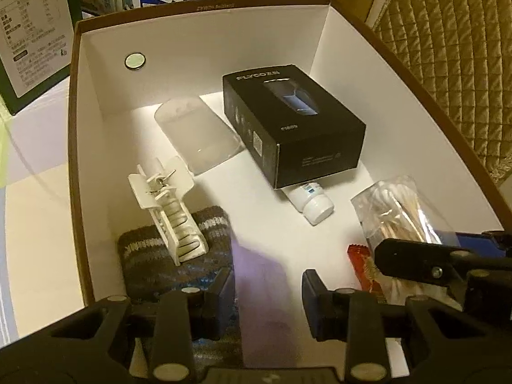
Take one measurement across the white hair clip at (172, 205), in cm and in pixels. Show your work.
Real span ≈ 6.6 cm
Opposite edges: (157, 172), (196, 257)
Span in the image = sqrt((196 - 157)^2 + (257 - 172)^2) = 94 px
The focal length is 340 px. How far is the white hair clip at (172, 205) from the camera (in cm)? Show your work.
Distance = focal length * real span / span in the image = 340 * 6.6 / 94 = 23.9 cm
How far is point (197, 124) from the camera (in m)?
0.32
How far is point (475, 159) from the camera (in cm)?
20.2
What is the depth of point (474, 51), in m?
0.47
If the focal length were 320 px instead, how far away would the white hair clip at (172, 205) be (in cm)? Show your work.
Distance = focal length * real span / span in the image = 320 * 6.6 / 94 = 22.5 cm
